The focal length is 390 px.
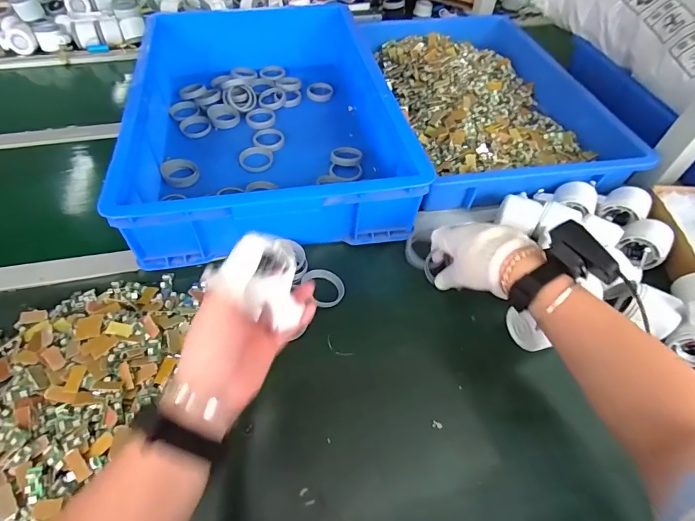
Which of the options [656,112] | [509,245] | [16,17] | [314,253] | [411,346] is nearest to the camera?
[509,245]

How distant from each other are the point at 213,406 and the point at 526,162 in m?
0.641

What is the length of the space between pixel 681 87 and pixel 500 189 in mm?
383

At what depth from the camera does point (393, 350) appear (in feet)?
1.652

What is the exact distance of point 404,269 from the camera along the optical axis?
1.864ft

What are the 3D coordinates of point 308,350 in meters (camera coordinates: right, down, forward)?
(-0.050, 0.109, 0.470)

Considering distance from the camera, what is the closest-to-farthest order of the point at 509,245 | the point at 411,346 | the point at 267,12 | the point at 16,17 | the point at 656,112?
the point at 509,245 < the point at 411,346 < the point at 656,112 < the point at 267,12 < the point at 16,17

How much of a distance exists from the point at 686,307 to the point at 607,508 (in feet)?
0.803

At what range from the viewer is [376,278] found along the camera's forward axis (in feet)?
1.842

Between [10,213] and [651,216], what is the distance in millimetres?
1077

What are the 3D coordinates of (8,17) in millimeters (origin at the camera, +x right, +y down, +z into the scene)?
(-936, -667, 1023)

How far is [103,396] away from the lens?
0.409m

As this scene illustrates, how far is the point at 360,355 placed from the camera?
48.5 cm

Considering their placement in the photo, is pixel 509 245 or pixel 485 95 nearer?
pixel 509 245

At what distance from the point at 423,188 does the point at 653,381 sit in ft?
1.018

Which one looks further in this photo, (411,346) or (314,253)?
(314,253)

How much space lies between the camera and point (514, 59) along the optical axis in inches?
36.55

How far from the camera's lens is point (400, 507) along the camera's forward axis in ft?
1.301

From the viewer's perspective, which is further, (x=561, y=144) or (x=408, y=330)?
(x=561, y=144)

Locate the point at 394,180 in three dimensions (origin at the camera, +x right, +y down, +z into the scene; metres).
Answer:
(0.059, -0.103, 0.519)

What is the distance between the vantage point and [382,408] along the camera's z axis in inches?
17.96

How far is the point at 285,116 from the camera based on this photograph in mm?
796

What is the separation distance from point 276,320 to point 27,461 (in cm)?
30.3
